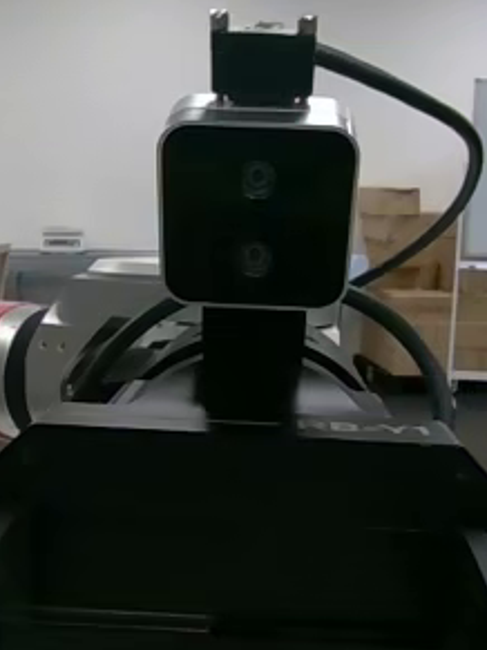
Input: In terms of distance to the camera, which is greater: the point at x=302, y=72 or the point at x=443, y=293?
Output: the point at x=443, y=293
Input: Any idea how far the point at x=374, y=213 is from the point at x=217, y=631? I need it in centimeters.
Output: 495 centimetres
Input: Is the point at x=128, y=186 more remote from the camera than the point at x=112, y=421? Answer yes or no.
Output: yes
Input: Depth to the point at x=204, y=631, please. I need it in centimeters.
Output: 18 centimetres
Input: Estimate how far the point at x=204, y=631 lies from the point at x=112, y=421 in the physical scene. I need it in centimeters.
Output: 5 centimetres
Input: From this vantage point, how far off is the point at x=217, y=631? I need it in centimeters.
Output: 18 centimetres
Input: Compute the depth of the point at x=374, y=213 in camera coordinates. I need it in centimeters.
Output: 503 centimetres
